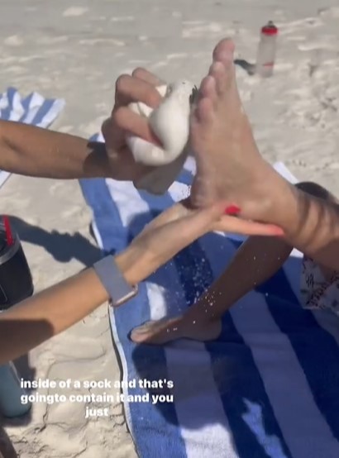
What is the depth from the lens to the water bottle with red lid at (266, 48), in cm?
316.8
